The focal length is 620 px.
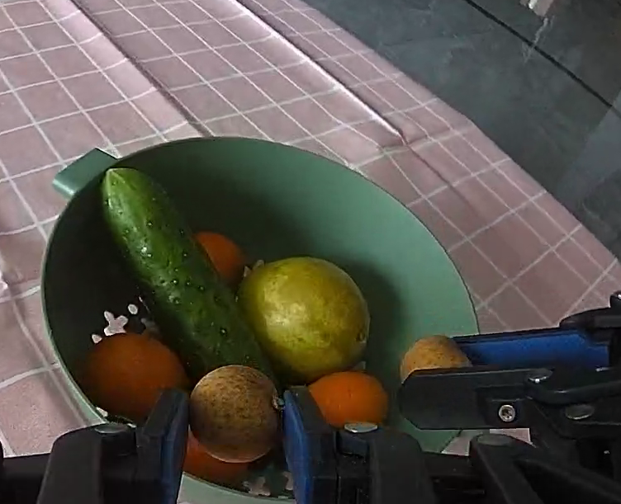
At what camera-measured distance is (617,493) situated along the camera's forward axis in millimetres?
78

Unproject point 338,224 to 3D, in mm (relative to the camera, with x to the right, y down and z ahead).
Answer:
(16, -15, 348)

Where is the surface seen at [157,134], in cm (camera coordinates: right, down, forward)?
(-11.1, -8.7, 43.6)

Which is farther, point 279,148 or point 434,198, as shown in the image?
point 434,198

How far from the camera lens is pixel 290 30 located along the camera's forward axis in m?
0.617

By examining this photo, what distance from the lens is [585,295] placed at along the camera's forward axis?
1.552 ft

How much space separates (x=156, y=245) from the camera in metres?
0.267

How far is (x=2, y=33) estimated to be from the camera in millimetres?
470

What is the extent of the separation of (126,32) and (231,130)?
16.2 cm

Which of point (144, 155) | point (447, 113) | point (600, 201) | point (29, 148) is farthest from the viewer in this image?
point (600, 201)

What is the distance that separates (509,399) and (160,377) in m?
0.159

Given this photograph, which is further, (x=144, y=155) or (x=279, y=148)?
(x=279, y=148)

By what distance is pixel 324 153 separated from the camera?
1.574ft

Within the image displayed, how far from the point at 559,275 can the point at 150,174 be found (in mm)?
339

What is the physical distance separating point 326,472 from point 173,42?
50.2cm

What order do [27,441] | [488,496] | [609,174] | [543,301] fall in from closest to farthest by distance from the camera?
[488,496]
[27,441]
[543,301]
[609,174]

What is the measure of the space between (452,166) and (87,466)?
0.485 m

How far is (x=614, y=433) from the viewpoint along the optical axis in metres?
0.116

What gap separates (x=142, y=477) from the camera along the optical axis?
9.8 centimetres

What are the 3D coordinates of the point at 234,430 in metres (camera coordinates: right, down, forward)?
(-0.018, 0.043, 0.144)

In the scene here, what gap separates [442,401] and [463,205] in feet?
1.138

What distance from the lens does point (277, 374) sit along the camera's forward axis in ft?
0.980

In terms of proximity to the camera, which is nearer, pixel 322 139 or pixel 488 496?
pixel 488 496
